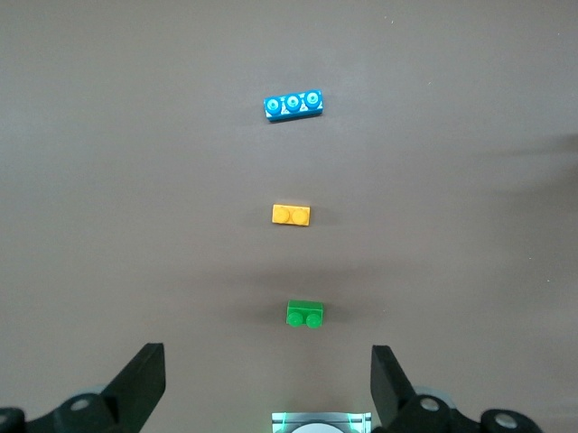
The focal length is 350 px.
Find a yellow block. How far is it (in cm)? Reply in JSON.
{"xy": [295, 216], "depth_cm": 59.3}
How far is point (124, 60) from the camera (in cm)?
60.1
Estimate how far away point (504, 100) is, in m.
0.59
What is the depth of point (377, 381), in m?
0.15
